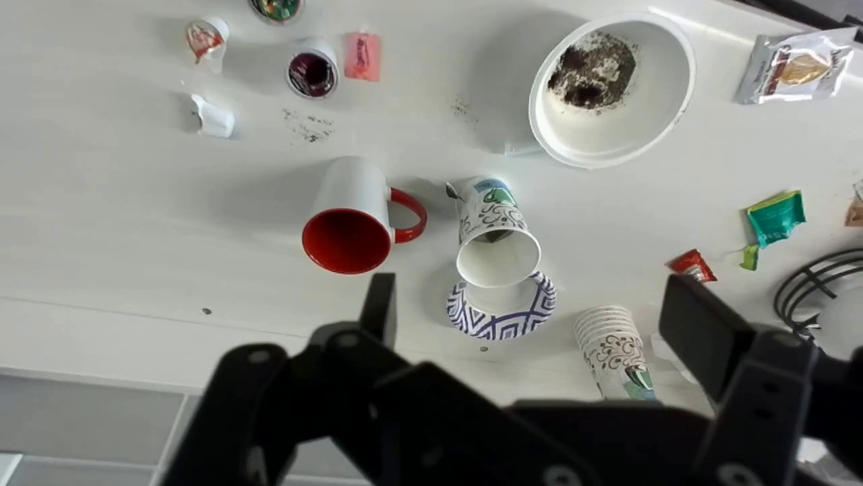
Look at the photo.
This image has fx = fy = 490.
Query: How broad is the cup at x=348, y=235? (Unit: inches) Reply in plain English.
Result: The breadth of the cup at x=348, y=235 is about 3.7in.
